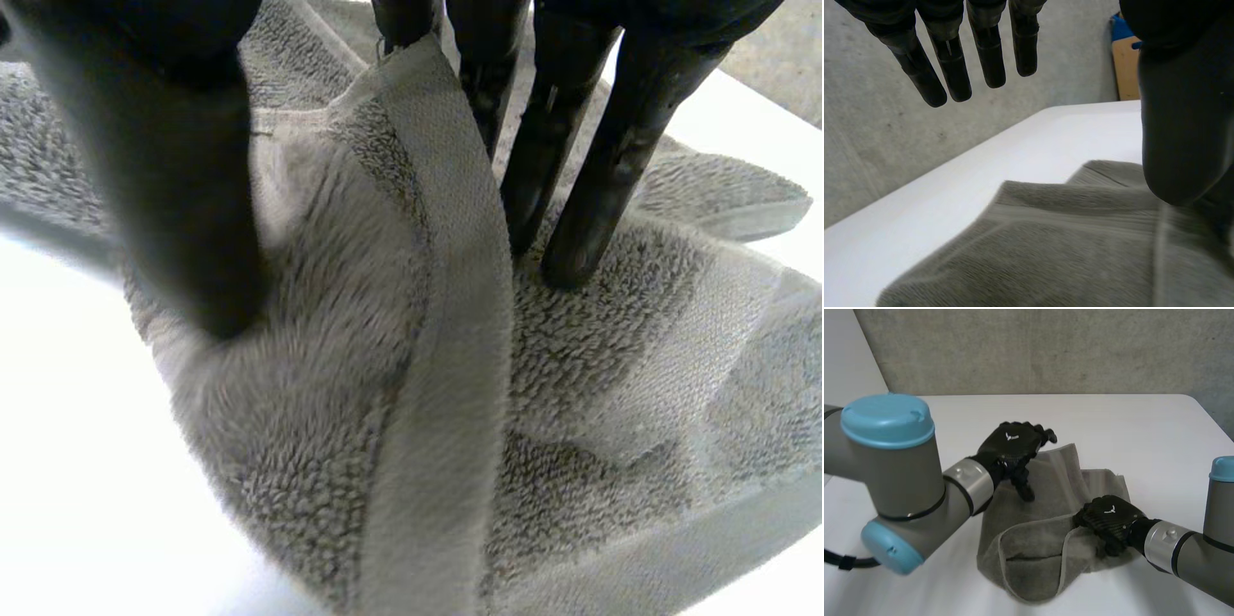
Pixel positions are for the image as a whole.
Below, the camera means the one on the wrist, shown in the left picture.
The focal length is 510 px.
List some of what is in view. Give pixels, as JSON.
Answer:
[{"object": "towel", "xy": [309, 450]}]

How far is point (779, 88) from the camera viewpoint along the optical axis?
1.977ft

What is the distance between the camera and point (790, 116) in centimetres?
57.1
